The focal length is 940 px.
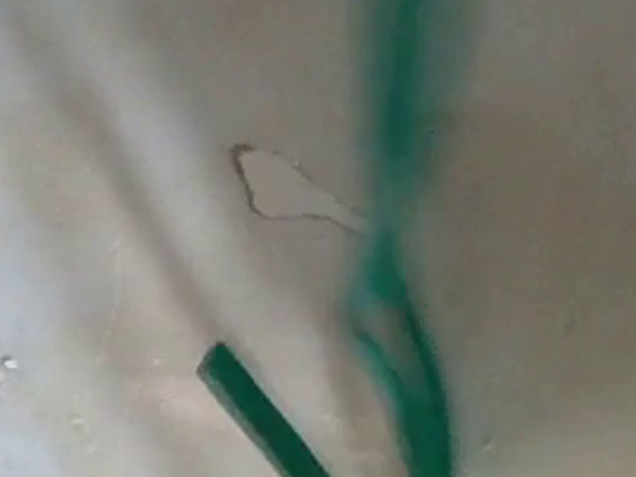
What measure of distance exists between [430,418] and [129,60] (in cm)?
4.9

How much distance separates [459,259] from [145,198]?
3.5cm

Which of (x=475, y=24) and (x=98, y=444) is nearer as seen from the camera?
(x=475, y=24)

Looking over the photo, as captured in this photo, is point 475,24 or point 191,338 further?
point 191,338

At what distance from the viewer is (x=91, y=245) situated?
0.354ft

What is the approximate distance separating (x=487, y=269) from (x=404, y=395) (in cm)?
1.7

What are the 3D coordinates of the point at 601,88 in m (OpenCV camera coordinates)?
(0.026, -0.013, 0.082)

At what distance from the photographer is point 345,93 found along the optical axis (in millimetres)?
92

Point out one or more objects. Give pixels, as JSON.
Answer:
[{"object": "green cable", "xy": [421, 376]}]

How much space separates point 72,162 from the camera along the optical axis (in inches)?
4.18

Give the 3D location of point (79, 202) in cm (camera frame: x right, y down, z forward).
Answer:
(-2.6, -0.4, 10.7)

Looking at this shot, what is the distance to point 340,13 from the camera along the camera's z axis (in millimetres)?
90

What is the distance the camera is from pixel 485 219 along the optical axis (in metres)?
0.089

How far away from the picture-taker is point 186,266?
0.104m

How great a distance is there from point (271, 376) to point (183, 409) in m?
0.013

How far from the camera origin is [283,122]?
9.5 cm

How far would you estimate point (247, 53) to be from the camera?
9.5cm
